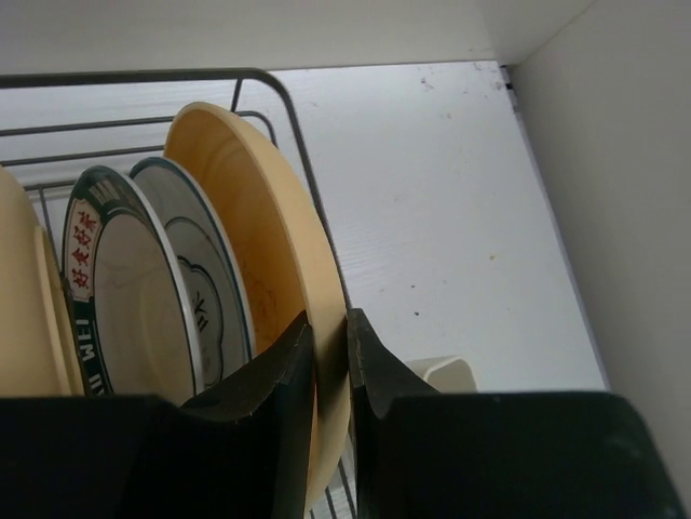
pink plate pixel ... Not in the image.
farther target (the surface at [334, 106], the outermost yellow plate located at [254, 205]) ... The surface at [334, 106].
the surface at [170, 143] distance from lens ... 0.206 m.
